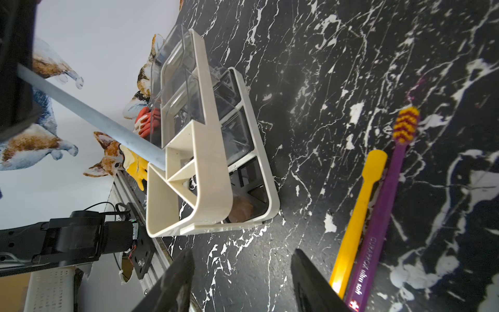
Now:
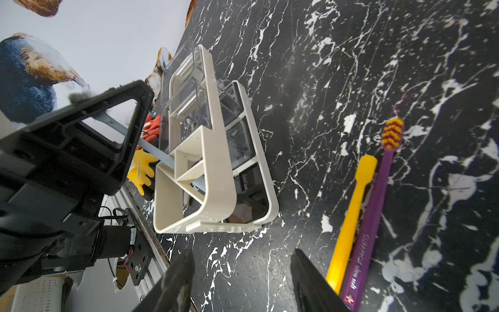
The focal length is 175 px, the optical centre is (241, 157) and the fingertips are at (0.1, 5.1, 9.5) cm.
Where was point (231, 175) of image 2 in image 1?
[226, 173]
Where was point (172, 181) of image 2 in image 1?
[164, 181]
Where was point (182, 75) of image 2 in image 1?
[174, 63]
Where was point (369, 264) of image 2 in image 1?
[376, 269]
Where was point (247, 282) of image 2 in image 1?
[248, 281]
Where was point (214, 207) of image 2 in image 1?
[207, 210]
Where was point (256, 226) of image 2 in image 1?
[256, 224]
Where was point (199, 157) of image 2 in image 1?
[191, 155]
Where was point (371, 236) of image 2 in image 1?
[379, 238]
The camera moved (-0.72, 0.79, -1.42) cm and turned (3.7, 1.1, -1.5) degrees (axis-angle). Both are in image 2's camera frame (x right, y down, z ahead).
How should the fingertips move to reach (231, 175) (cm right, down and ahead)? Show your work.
Same point in image 1: (226, 173)
Lens distortion: small
Corrected for the turn = (226, 173) rotated by (-3.7, -1.1, 1.5) degrees = (222, 184)
Parallax in x = 222 - 231 = -9 px, too small to triangulate
Estimated depth ≈ 15.9 cm
Right of the camera ≈ -1.0 cm
Down from the camera ≈ 1.5 cm
From the fingertips = (right, down, depth) - fingertips = (-1.0, 1.5, 15.9) - (0.1, 5.1, 9.5) = (-1.1, -3.6, 6.4) cm
Between the fingers? no
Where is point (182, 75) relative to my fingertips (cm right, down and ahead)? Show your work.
Same point in image 1: (174, 63)
Lens distortion: small
Corrected for the turn = (174, 63) rotated by (-3.7, -1.1, 1.5) degrees = (175, 75)
Parallax in x = 175 - 182 = -7 px, too small to triangulate
Estimated depth ≈ 27.0 cm
Right of the camera ≈ -9.1 cm
Down from the camera ≈ -11.9 cm
From the fingertips = (right, down, depth) - fingertips = (-9.1, -11.9, 27.0) - (0.1, 5.1, 9.5) = (-9.2, -17.0, 17.5) cm
Between the fingers? no
